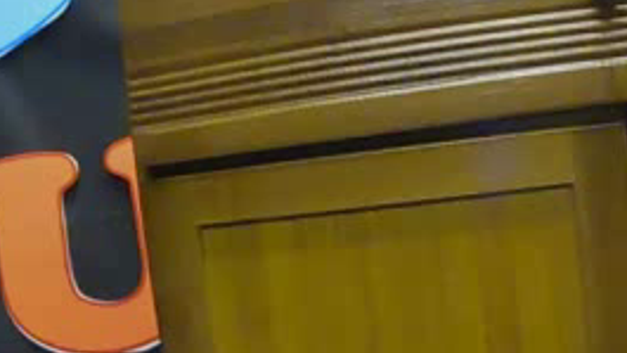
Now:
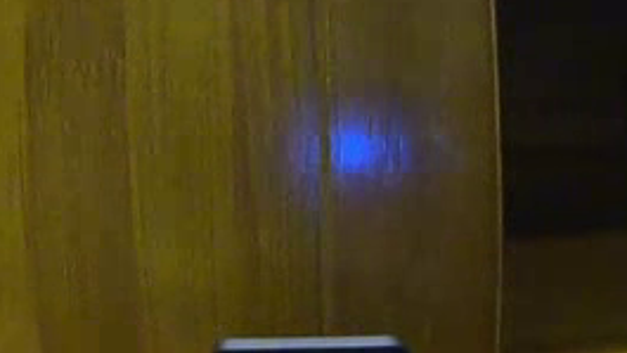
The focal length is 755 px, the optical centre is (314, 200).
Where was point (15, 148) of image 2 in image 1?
out of view
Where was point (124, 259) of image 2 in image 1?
out of view
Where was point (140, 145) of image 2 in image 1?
out of view
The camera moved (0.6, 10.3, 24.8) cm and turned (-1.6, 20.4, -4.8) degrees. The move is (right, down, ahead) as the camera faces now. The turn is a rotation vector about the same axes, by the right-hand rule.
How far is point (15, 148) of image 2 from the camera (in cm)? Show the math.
Same point in image 1: out of view, so can't triangulate
Estimated depth: about 13.0 cm
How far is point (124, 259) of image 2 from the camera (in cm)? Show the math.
Same point in image 1: out of view, so can't triangulate
Estimated depth: about 13.5 cm
